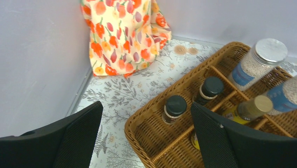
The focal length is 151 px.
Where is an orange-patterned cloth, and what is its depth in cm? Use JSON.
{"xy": [126, 35], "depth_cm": 39.0}
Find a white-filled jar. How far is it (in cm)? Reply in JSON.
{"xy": [257, 63], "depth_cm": 29.7}
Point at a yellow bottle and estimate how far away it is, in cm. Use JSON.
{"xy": [250, 108], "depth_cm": 25.0}
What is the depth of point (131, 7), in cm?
38.5
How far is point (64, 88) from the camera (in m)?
0.41
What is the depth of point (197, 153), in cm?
34.9
